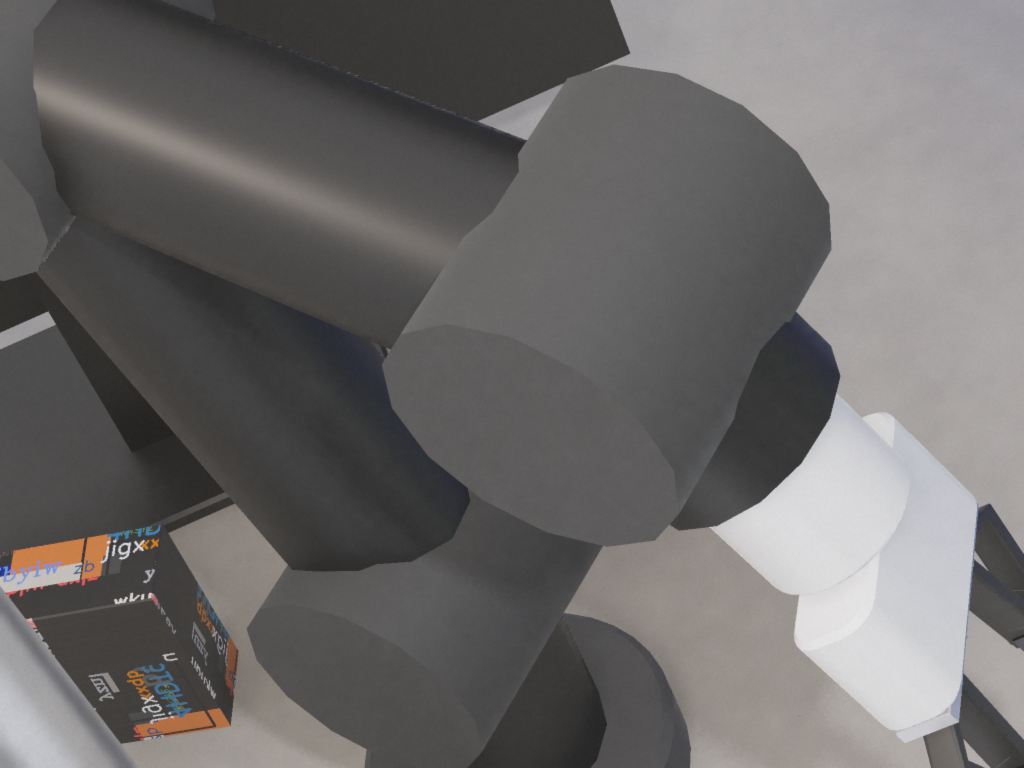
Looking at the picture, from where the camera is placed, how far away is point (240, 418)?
128.0 cm

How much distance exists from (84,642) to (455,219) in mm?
489

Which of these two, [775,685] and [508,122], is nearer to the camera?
[775,685]

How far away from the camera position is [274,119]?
1134mm

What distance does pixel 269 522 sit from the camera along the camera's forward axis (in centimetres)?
132.1

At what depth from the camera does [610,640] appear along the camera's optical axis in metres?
1.486

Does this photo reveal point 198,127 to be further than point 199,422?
No

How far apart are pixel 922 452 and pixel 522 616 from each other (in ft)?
0.709

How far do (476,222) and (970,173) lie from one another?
2.012 ft

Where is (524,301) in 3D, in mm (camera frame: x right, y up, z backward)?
(4, 26, -1051)

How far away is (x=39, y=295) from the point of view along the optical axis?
5.273ft

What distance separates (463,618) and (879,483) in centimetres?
24.1

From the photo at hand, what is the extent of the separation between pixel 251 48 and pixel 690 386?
213 millimetres

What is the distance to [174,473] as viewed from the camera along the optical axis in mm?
1672

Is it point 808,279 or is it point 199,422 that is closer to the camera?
point 808,279

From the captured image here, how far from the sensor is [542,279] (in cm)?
105.5

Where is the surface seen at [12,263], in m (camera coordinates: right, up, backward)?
(-0.180, 0.043, -1.217)

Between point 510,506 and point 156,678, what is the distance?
453 mm

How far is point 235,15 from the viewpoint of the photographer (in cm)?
156.5

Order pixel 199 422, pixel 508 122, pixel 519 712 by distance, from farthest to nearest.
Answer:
pixel 508 122 → pixel 519 712 → pixel 199 422

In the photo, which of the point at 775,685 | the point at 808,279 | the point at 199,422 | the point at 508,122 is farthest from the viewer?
the point at 508,122

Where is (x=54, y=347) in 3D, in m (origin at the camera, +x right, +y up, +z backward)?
(-0.239, 0.019, -1.760)

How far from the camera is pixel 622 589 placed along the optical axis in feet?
5.083
